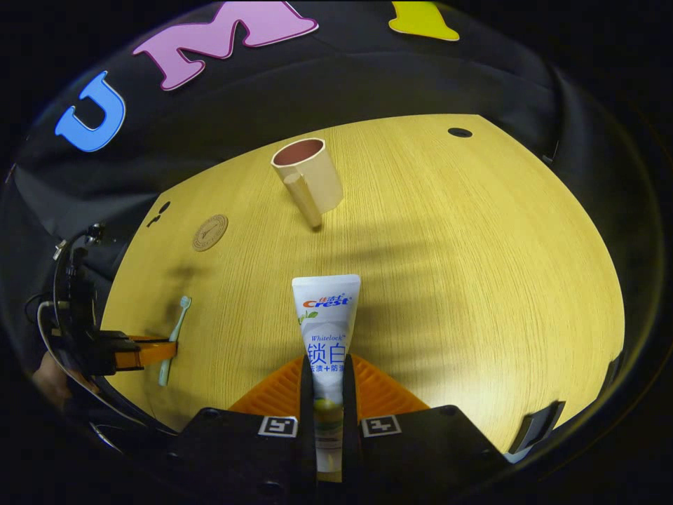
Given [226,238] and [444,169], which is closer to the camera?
[444,169]

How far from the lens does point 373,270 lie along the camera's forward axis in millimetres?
257

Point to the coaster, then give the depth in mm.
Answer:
(209, 232), 392 mm

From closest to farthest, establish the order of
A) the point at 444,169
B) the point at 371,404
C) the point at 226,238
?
the point at 371,404, the point at 444,169, the point at 226,238

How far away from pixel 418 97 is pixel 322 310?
0.58 meters

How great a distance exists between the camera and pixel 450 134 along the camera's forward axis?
379 millimetres

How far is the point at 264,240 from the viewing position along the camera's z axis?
332 millimetres

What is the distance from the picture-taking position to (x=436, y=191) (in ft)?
0.98

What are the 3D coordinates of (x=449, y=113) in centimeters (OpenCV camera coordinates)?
(30.8, -42.0, 43.5)

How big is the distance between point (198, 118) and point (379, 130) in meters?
0.45

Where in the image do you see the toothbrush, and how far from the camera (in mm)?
[181, 317], 288 mm

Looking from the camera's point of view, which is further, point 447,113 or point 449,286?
point 447,113

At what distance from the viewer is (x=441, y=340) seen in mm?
191

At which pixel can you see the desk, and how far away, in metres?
[472, 280], 0.216 metres

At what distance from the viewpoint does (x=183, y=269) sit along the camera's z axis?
1.167 ft

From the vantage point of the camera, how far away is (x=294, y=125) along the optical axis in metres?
0.49

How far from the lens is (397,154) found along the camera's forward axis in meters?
0.37

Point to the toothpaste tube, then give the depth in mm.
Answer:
(326, 329), 138 mm

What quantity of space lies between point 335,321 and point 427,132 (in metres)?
0.48

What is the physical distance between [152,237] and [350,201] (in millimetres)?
567

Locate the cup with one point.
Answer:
(308, 179)

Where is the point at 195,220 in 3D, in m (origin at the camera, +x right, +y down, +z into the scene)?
(-0.320, -0.086, 0.439)
